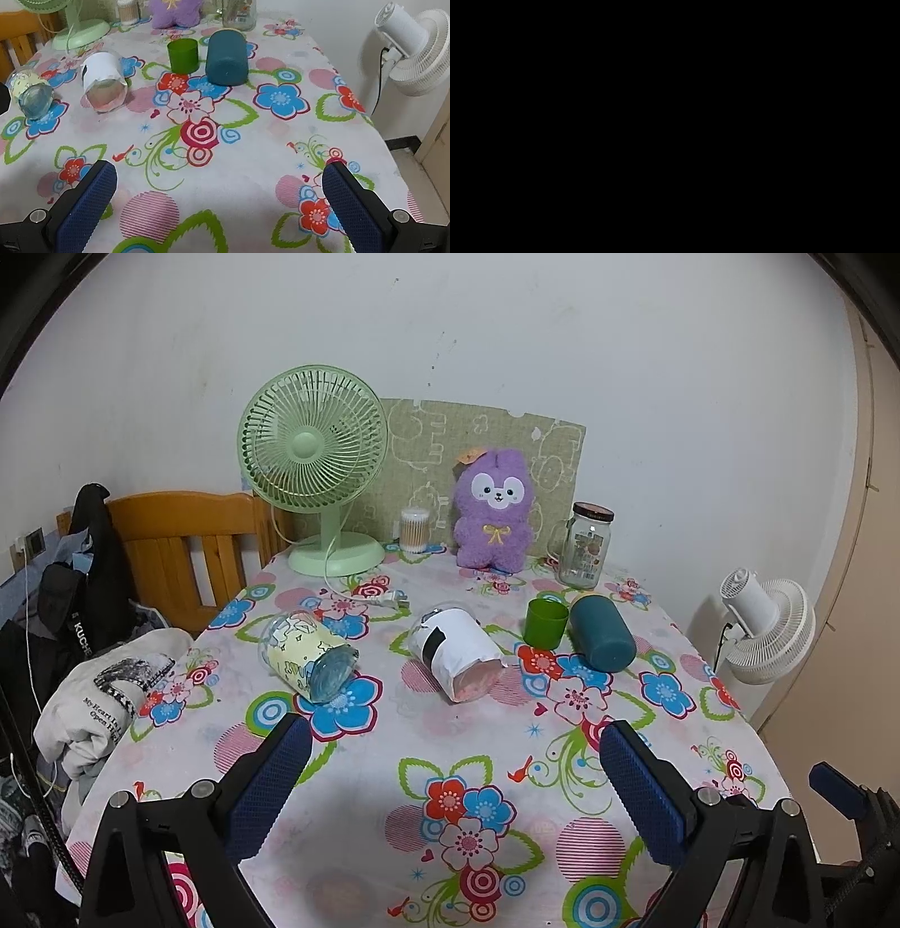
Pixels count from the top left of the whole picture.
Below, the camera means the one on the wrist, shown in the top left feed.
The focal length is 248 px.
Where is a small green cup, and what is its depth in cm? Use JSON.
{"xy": [183, 54], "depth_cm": 39.3}
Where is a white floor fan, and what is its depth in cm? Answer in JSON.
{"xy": [418, 52], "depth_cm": 51.9}
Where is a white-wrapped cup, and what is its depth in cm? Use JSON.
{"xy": [103, 80], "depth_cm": 29.7}
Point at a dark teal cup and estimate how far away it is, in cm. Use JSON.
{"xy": [226, 57], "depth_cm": 35.6}
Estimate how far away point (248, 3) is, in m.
0.518
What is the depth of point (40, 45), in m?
0.697
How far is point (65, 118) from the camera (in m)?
0.325
